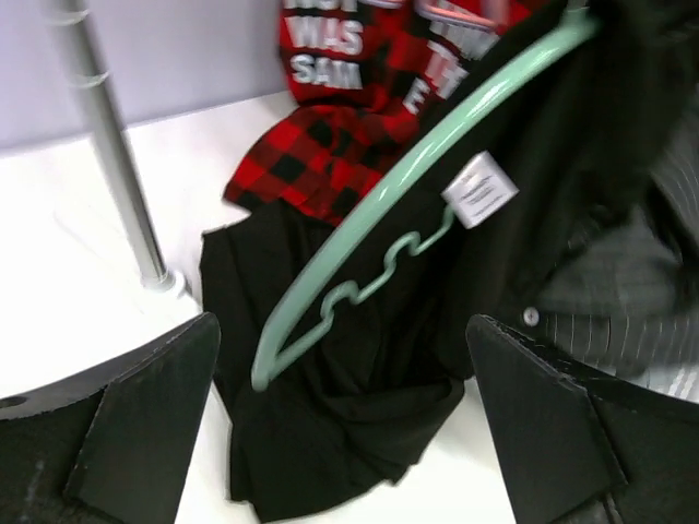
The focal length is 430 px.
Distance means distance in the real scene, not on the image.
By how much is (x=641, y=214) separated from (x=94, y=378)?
0.36m

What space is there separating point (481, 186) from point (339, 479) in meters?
0.25

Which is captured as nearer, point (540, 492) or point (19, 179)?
point (540, 492)

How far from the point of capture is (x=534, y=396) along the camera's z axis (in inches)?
3.79

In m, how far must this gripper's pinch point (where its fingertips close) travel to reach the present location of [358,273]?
0.12

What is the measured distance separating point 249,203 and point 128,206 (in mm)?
217

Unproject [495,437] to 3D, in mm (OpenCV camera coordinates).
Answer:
(41, 49, 121)

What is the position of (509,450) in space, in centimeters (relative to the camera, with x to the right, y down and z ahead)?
(4.1, 4.8, 11.0)

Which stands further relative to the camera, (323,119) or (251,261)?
(323,119)

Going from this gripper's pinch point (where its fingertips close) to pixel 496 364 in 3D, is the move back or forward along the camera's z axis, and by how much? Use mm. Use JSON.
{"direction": "back", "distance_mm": 29}

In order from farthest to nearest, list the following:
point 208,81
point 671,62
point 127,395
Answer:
point 208,81 > point 671,62 > point 127,395

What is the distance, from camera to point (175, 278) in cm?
45.6

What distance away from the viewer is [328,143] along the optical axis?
0.60m

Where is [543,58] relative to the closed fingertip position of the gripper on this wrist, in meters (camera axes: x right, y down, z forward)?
(0.084, -0.109, 0.032)

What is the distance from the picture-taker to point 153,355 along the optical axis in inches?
3.91

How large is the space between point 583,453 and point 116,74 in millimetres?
708

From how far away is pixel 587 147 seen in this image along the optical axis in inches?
8.30

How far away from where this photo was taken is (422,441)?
13.85 inches

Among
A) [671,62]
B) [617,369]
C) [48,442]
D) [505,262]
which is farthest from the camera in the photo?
[617,369]

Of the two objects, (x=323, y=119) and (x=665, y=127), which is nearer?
(x=665, y=127)

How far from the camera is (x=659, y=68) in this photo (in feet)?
0.57

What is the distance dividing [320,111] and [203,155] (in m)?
0.18

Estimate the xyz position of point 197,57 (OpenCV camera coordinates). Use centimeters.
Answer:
(-23.0, -31.2, 63.0)

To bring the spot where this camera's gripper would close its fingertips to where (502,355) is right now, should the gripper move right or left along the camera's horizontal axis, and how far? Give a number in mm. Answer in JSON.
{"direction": "right", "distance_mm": 43}

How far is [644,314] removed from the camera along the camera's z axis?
1.001ft

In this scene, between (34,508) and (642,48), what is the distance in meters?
0.23

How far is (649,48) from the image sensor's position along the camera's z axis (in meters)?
0.17
